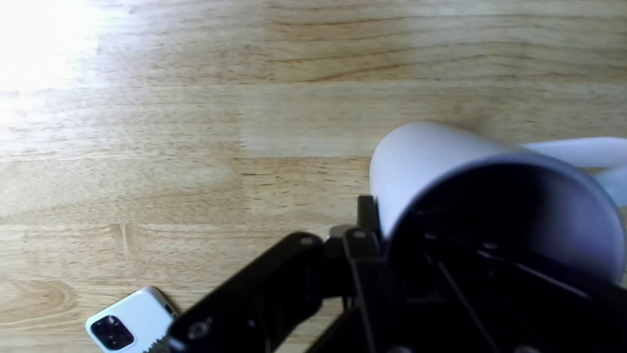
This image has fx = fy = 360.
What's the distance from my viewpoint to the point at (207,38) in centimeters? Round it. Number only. 23
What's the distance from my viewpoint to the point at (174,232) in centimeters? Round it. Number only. 28
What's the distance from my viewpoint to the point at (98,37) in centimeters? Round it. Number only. 24
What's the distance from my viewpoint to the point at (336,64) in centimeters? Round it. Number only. 23
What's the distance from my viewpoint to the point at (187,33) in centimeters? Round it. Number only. 23
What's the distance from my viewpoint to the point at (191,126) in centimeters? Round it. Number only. 25
